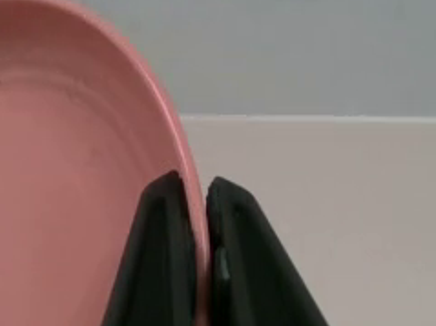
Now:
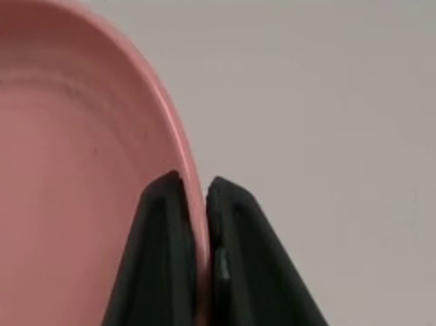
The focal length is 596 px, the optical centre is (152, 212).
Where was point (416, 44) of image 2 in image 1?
[405, 196]
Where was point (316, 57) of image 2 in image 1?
[303, 210]
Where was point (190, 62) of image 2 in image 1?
hidden
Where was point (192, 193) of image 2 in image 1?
on the gripper
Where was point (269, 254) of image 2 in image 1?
on the gripper
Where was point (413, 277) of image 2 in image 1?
out of view
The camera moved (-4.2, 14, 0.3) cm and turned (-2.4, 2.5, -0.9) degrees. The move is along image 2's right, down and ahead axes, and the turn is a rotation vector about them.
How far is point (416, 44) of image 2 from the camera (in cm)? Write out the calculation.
In image 1: (405, 196)
Lens distortion: small
With the camera's turn undone = (405, 196) rotated by (2.4, -2.5, 0.9) degrees = (376, 175)
Parallax in y = 175 - 44 = 131 px
Pixels from centre = 175 - 212 = -37 px
Depth = (focal length * move down - pixels from centre * move ahead) / parallax = (596 * 14 - (-37) * 0.3) / 131 = (8344 - (-11.1)) / 131 = 8355.1 / 131 = 63.8 cm
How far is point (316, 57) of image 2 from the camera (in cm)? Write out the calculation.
In image 1: (303, 210)
Lens distortion: small
With the camera's turn undone = (303, 210) rotated by (2.4, -2.5, 0.9) degrees = (276, 187)
Parallax in y = 187 - 57 = 130 px
Pixels from centre = 187 - 212 = -25 px
Depth = (focal length * move down - pixels from centre * move ahead) / parallax = (596 * 14 - (-25) * 0.3) / 130 = (8344 - (-7.5)) / 130 = 8351.5 / 130 = 64.2 cm
